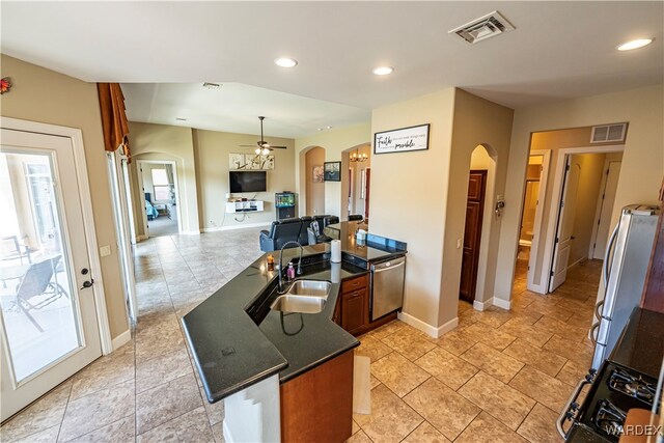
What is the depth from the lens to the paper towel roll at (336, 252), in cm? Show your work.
Opposite edges: (335, 239), (335, 263)
Actual size parallel to the image plane: about 29.3 cm
Size in the image = 263 - 239 = 24 px
Focal length: about 270 px
Distance = focal length * actual size / size in the image = 270 * 29.3 / 24 = 329.6 cm
